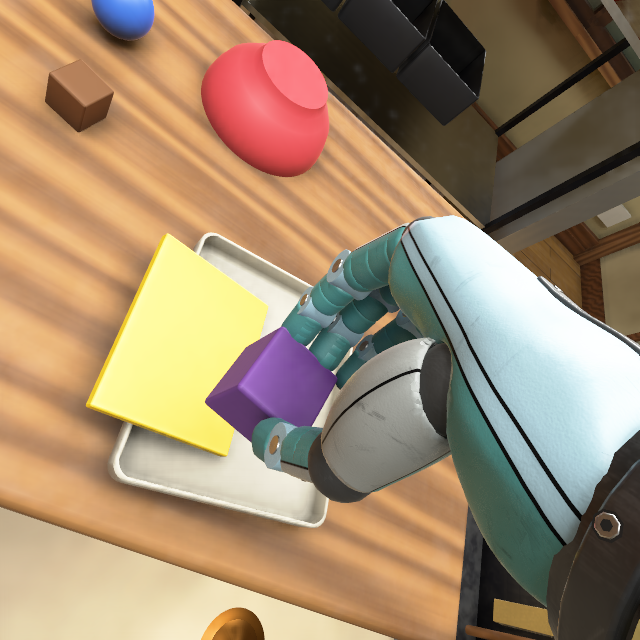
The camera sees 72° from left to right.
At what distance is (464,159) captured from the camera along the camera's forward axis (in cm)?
154.9

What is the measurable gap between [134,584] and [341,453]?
1.02 m

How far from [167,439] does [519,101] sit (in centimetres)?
252.1

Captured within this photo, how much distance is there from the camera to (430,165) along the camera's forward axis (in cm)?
140.0

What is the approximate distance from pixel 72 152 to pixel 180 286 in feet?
0.55

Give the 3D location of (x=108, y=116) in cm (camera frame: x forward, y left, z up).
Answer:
(43.9, 21.2, 20.4)

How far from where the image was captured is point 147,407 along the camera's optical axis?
0.34 m

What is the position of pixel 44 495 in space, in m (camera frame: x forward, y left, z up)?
(0.317, 0.199, -0.127)

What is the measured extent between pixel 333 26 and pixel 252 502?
1394 mm

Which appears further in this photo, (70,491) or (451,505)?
(451,505)

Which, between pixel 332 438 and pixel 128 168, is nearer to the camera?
pixel 332 438

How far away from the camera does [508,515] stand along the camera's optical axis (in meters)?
0.07

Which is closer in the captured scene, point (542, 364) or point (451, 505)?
point (542, 364)

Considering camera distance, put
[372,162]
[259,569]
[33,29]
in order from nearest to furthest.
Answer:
[259,569] → [33,29] → [372,162]

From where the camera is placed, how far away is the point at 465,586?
142.2cm

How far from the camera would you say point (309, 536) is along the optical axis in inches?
16.85

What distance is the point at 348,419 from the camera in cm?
10.9

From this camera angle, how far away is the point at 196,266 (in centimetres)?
40.2

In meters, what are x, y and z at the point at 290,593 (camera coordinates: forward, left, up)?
(0.401, 0.027, -0.250)

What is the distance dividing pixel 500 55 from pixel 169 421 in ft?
7.96

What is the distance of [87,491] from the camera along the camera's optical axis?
1.093 ft

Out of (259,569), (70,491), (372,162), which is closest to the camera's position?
(70,491)

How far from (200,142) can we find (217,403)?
39.3cm
